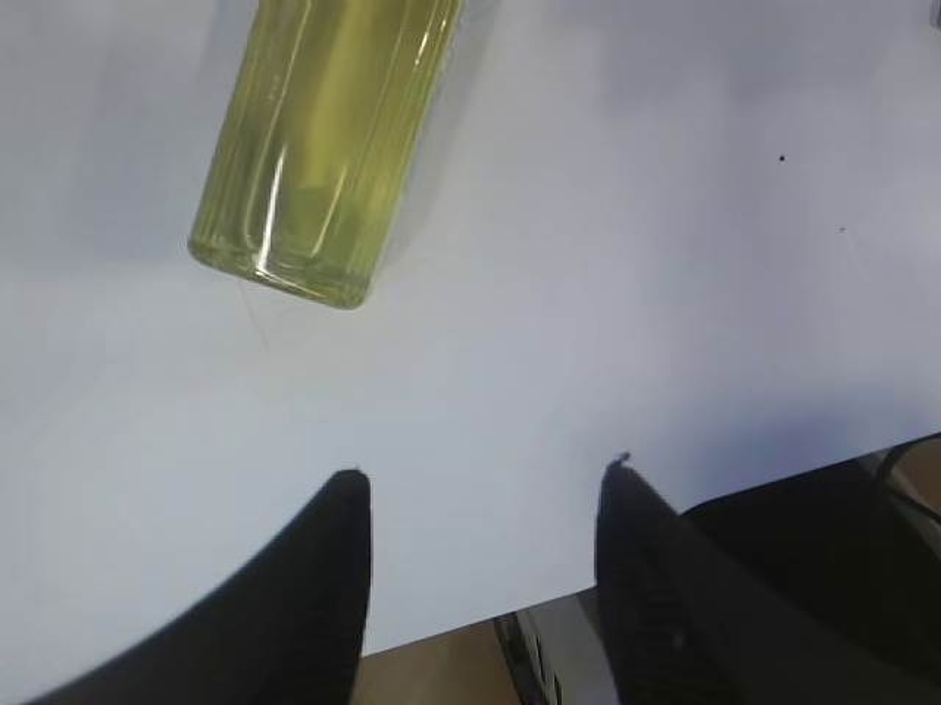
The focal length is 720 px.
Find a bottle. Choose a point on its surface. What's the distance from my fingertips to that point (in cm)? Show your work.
Where the fingertips would meet: at (484, 518), depth: about 12.0 cm
Bottle: at (334, 88), depth: about 22.3 cm
Ahead = object depth - fingertip depth = 22.3 - 12.0 = 10.3 cm
Right of the fingertips: about -4.4 cm
Down from the fingertips: about -10.5 cm
Straight-line distance = sqrt(ahead^2 + right^2 + down^2) = sqrt(10.3^2 + (-4.4)^2 + (-10.5)^2) = 15.4 cm
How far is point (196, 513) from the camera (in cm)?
30.1
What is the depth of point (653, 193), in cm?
29.2
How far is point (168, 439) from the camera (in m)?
0.294
